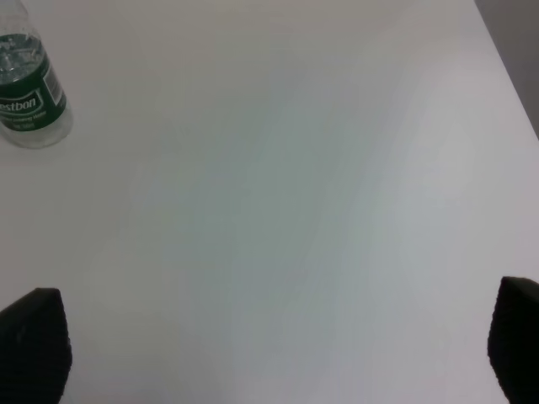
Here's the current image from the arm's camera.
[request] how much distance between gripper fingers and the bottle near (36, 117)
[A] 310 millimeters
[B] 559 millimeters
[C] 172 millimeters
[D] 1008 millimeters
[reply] [A] 310 millimeters
